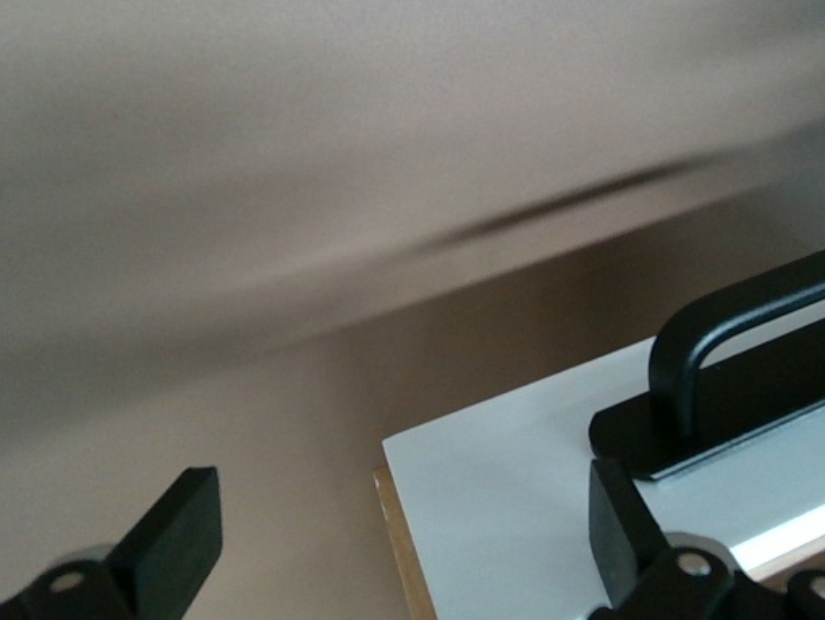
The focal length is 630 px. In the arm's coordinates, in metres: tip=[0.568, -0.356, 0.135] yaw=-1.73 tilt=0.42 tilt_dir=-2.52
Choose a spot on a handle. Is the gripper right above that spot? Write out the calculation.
Handle: at (793, 287)
Going straight down, the gripper lands at: (333, 265)
Gap right in the picture: about 0.114 m
Gap up in the picture: about 0.039 m, after correcting for the viewing angle (in raw pixels, the point is below the landing spot)
Picture right, in the arm's axes = (cos(yaw), sin(yaw)) = (cos(-1.73), sin(-1.73)) = (-0.159, -0.987)
Picture up, in the arm's axes = (-sin(yaw), cos(yaw)) = (0.987, -0.159)
Move = gap right * picture right + gap up * picture up = 0.114 * (-0.159, -0.987) + 0.039 * (0.987, -0.159) = (0.020, -0.119) m
Target = tip + move = (0.568, -0.356) + (0.020, -0.119) = (0.588, -0.475) m
Distance to move = sqrt(0.020^2 + (-0.119)^2) = 0.121 m
Lined up (within 0.02 m)? 0.121 >= 0.02, so no
